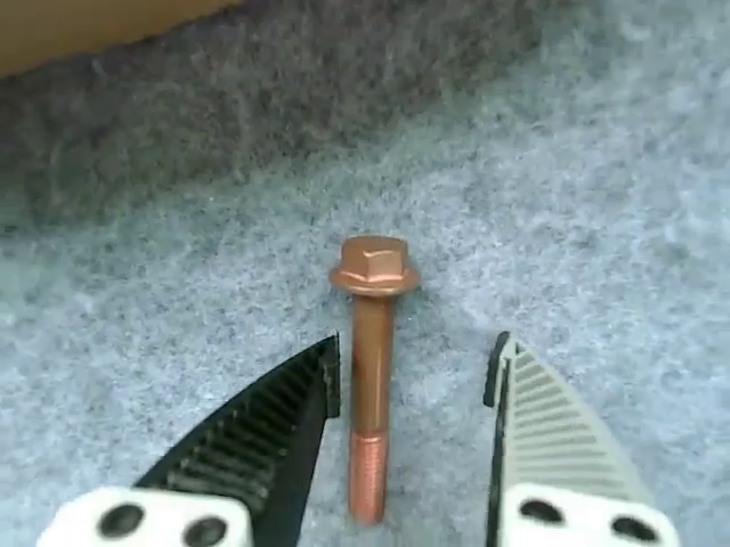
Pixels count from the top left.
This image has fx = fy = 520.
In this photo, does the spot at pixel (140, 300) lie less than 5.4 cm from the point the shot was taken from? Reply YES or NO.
NO
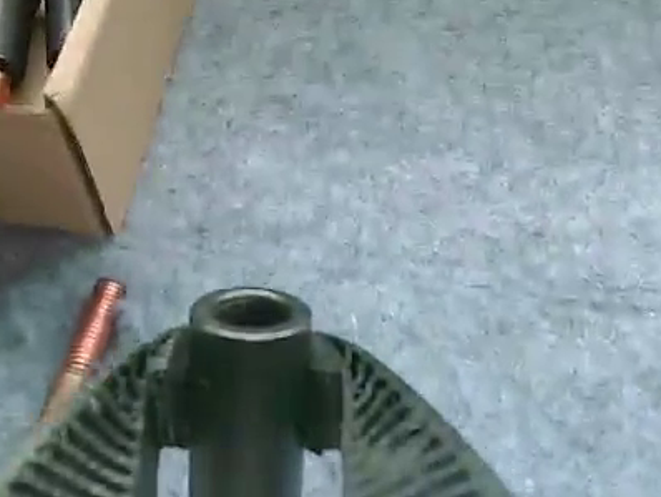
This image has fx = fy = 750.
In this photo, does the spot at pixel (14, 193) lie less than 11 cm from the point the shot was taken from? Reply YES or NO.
NO
